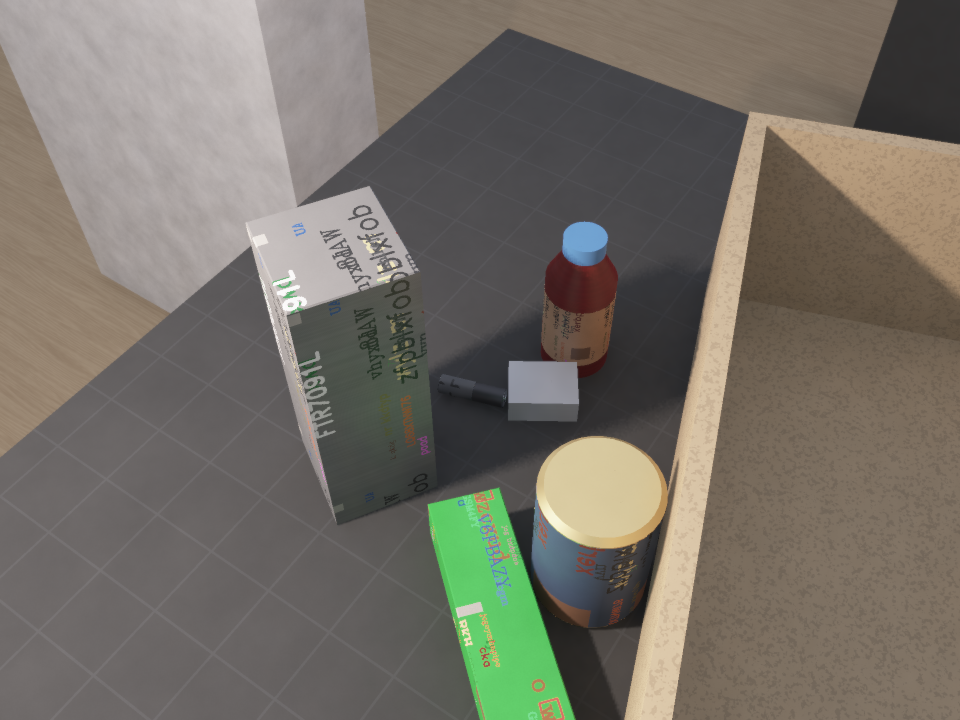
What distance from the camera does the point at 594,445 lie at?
56.0cm

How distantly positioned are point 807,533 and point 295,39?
37.24 inches

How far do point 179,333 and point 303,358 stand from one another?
286mm

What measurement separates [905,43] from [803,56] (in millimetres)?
430

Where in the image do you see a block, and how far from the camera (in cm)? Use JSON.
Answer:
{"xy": [543, 391], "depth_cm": 69.8}

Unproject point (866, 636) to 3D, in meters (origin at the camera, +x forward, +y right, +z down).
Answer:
(0.597, 0.239, 0.171)

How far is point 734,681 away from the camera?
0.579 metres

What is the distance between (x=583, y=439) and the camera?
563 mm

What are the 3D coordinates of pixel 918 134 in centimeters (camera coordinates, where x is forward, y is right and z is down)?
(227.3, 103.3, -53.1)

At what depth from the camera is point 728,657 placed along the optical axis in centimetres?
58.9

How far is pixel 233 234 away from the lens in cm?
160.4

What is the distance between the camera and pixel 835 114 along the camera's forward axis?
2397mm

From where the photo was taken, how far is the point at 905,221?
2.231 ft

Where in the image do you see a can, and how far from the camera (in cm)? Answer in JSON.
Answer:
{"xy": [595, 529], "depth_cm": 52.5}

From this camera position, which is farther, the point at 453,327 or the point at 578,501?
the point at 453,327

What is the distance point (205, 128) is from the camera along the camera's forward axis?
1.437 metres

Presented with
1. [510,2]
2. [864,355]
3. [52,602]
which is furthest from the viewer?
[510,2]

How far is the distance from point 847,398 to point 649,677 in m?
0.378
